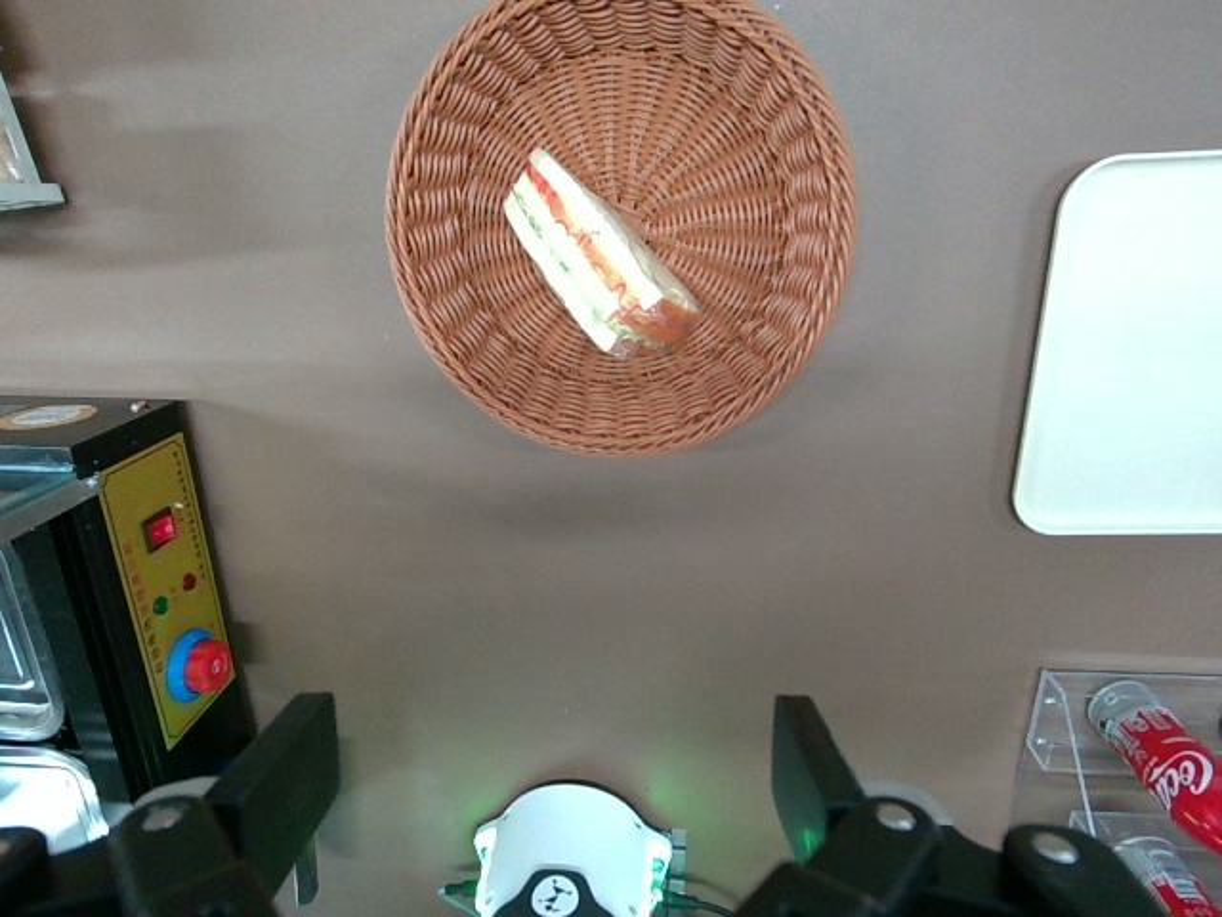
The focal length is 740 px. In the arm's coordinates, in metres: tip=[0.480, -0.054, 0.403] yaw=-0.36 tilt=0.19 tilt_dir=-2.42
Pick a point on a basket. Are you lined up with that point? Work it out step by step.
Basket: at (764, 342)
Where the gripper would land: (643, 363)
Error right in the image ≈ 0.082 m
Error up in the image ≈ 0.019 m
Image right, in the arm's axes = (cos(yaw), sin(yaw)) = (cos(-0.36), sin(-0.36)) = (0.936, -0.352)
Image up, in the arm's axes = (-sin(yaw), cos(yaw)) = (0.352, 0.936)
Move = error right × image right + error up × image up = 0.082 × (0.936, -0.352) + 0.019 × (0.352, 0.936) = (0.083, -0.011) m
Goal = tip + move = (0.480, -0.054) + (0.083, -0.011) = (0.563, -0.065) m
Length of the move = √(0.083² + (-0.011)²) = 0.084 m
Lined up (within 0.02 m)? 0.084 ≥ 0.02, so no
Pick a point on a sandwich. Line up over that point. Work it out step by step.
Sandwich: at (594, 253)
Where the gripper would land: (643, 363)
Error right in the image ≈ -0.025 m
Error up in the image ≈ 0.080 m
Image right, in the arm's axes = (cos(yaw), sin(yaw)) = (cos(-0.36), sin(-0.36)) = (0.936, -0.352)
Image up, in the arm's axes = (-sin(yaw), cos(yaw)) = (0.352, 0.936)
Move = error right × image right + error up × image up = -0.025 × (0.936, -0.352) + 0.080 × (0.352, 0.936) = (0.005, 0.084) m
Goal = tip + move = (0.480, -0.054) + (0.005, 0.084) = (0.485, 0.030) m
Length of the move = √(0.005² + 0.084²) = 0.084 m
Lined up before the move (within 0.02 m)? 0.084 ≥ 0.02, so no
